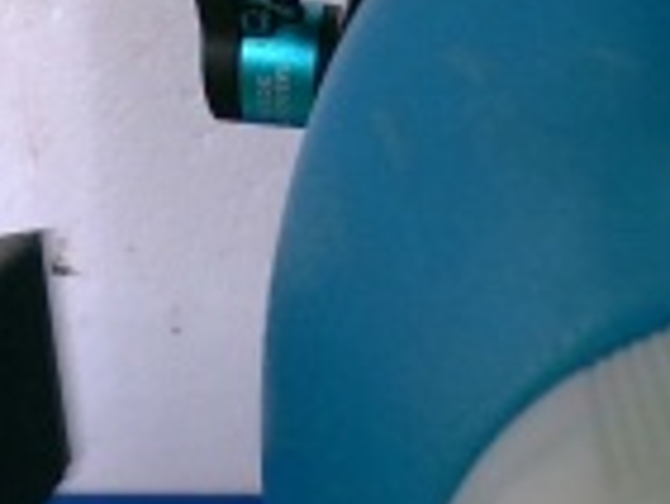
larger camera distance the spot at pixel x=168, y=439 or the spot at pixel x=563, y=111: The spot at pixel x=168, y=439
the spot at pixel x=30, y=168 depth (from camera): 34.2 centimeters
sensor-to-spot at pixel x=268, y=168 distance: 33.5 centimeters
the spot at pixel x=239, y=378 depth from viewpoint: 36.1 centimeters
